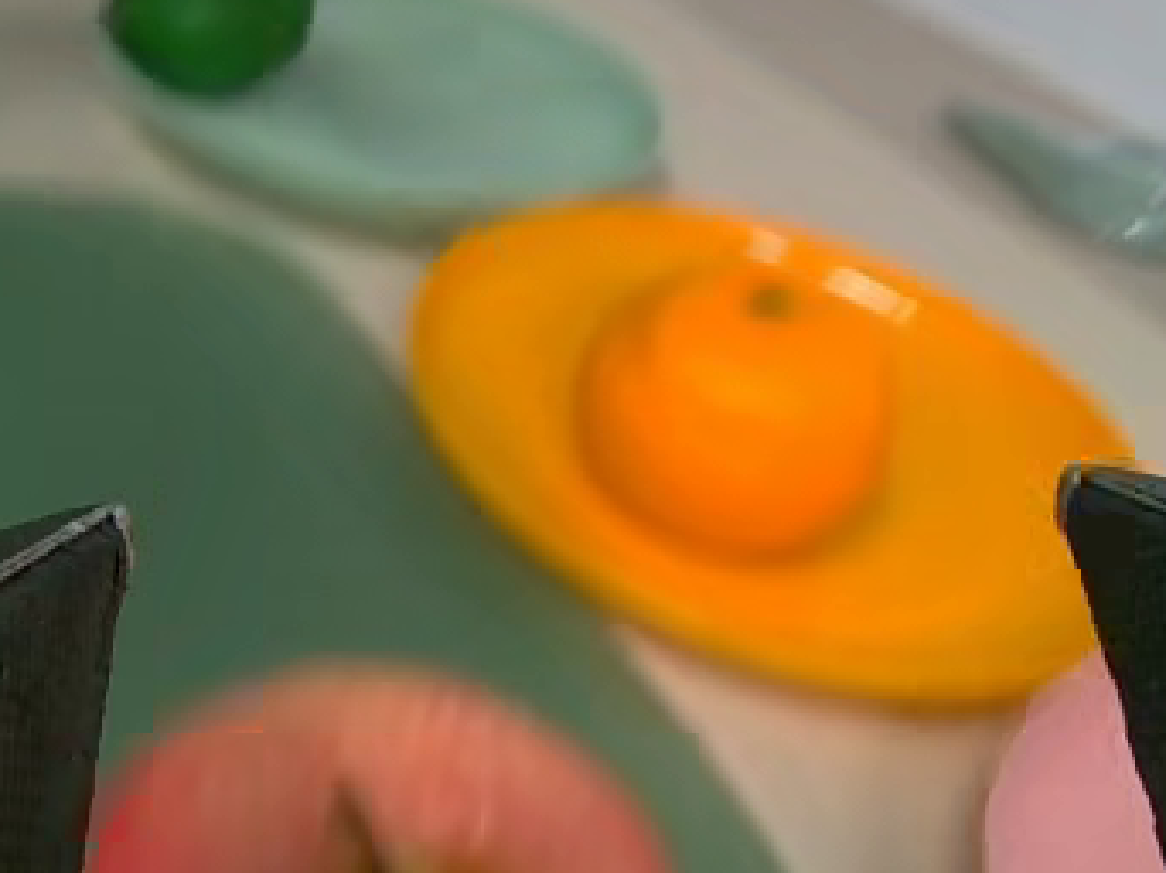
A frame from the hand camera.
Can you estimate how wide the orange at 734,390 actually is in centimetres? Return JSON.
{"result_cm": 7.4}
From the camera's point of view, is the orange at 734,390 or the bumpy dark-green oval fruit at 213,8 farther away? Return JSON.
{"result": "bumpy dark-green oval fruit"}
